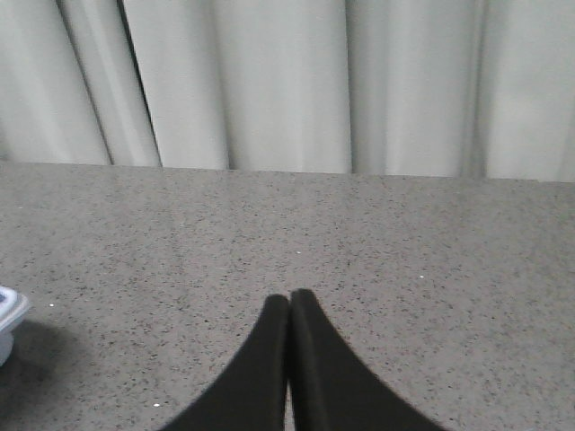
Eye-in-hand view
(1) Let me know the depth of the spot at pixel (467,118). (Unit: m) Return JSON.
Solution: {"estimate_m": 0.529}
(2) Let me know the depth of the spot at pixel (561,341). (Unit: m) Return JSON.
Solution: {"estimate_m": 0.332}
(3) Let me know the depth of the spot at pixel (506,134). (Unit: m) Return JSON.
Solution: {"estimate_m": 0.530}
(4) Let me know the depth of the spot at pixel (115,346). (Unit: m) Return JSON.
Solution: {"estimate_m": 0.344}
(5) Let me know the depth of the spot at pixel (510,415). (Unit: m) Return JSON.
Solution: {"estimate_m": 0.282}
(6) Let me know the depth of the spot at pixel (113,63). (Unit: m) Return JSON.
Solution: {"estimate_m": 0.545}
